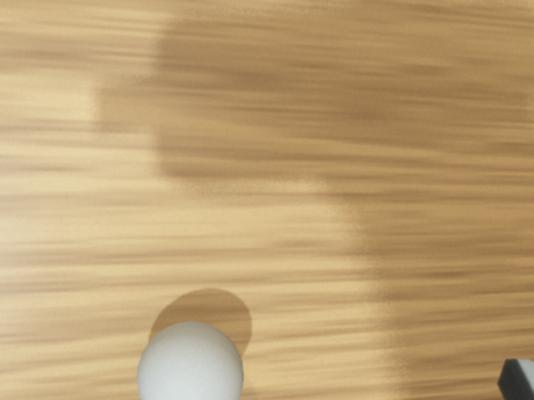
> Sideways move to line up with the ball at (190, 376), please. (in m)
Left: 0.018 m.
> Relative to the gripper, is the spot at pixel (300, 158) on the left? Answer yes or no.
No.
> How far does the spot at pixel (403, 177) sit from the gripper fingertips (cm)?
17.3 cm.
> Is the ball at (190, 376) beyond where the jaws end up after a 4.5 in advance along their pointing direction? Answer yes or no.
No.
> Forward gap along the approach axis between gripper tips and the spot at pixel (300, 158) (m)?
0.143 m.
